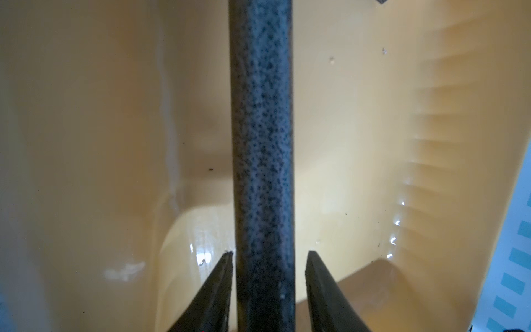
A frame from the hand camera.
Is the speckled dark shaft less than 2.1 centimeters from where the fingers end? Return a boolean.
false
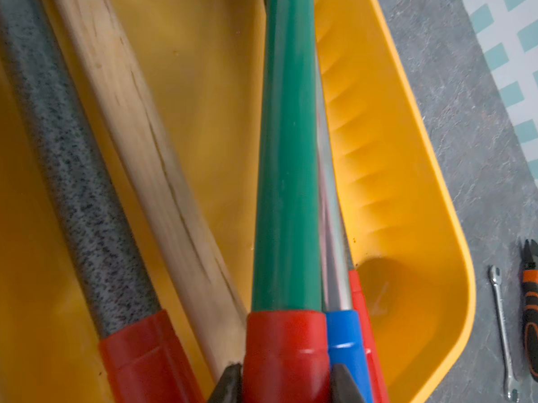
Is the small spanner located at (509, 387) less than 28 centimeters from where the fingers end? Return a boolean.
false
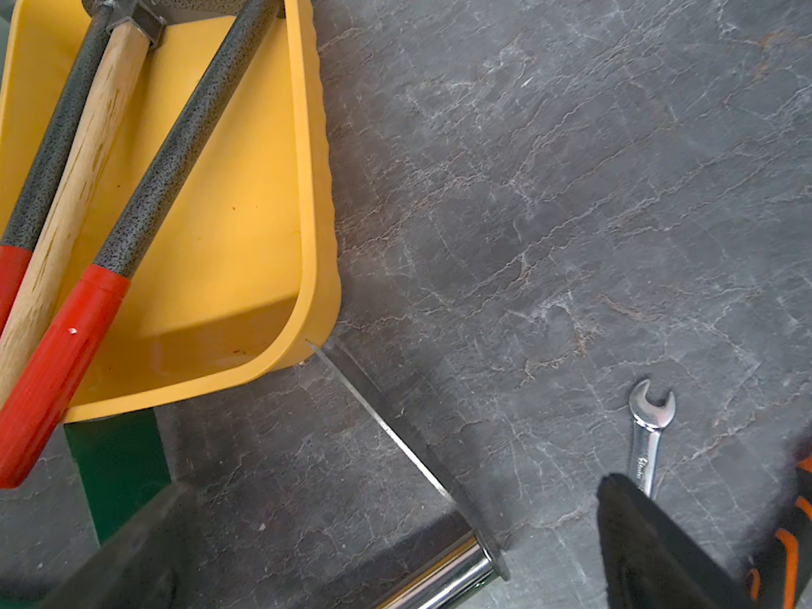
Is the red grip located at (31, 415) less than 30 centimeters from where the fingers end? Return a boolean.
true
